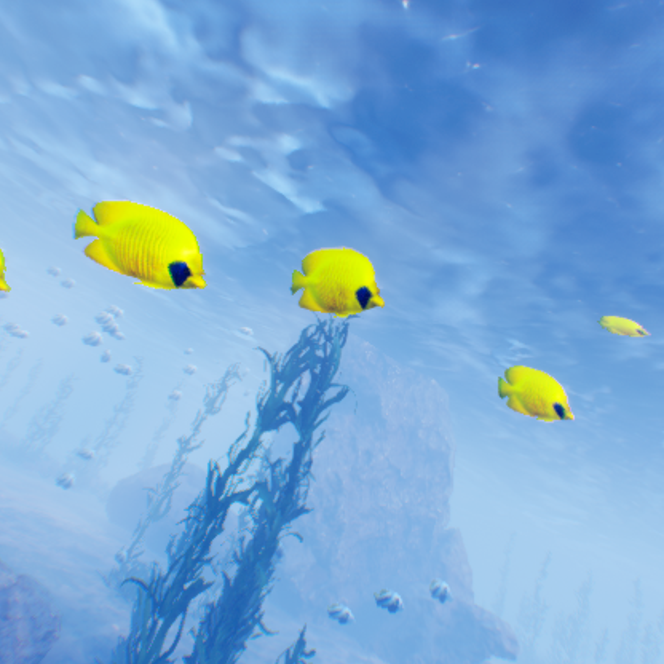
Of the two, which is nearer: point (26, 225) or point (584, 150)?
point (584, 150)

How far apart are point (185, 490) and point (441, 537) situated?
12807 millimetres

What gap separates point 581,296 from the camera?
1499 centimetres

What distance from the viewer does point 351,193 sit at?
15.4 metres

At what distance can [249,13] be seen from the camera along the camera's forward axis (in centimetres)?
1104

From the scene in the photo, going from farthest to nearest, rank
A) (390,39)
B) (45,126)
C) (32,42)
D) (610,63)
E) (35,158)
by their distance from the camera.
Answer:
(35,158) → (45,126) → (32,42) → (390,39) → (610,63)

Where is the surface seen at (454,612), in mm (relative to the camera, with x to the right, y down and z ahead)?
(5248, 11807, 21397)

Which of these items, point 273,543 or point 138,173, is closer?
point 273,543

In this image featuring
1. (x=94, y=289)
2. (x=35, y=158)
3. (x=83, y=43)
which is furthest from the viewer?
(x=94, y=289)

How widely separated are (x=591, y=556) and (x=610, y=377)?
67435 mm

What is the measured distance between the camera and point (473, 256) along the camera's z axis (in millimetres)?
15604

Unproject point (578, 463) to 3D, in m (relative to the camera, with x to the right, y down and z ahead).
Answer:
(15.97, 8.47, 31.57)

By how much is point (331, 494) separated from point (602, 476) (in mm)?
19978

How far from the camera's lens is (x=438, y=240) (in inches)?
616

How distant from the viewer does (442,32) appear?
30.7ft

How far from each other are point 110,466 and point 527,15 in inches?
2330

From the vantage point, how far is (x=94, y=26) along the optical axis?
13.7 metres

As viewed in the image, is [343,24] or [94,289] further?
[94,289]

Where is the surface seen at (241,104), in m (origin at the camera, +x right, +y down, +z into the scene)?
(-2.35, -6.12, 13.92)

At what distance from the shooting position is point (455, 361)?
2438 centimetres

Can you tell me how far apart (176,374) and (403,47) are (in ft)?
215

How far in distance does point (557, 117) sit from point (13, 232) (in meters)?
37.4

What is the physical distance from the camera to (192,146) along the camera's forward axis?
16924 millimetres
